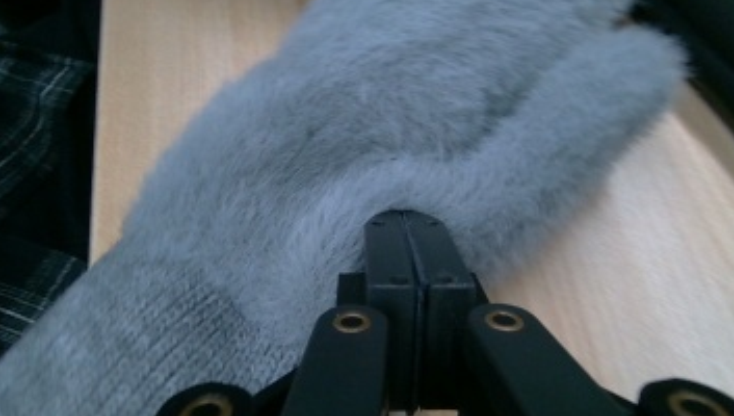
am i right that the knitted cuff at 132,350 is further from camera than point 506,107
Nope.
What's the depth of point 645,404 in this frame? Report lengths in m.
Approx. 0.057 m.
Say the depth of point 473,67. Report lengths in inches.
Approx. 5.3 in.
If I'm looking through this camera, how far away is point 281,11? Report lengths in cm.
Approx. 17.1 cm.
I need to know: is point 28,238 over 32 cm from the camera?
Nope.
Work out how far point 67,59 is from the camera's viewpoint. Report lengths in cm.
Approx. 27.9 cm.
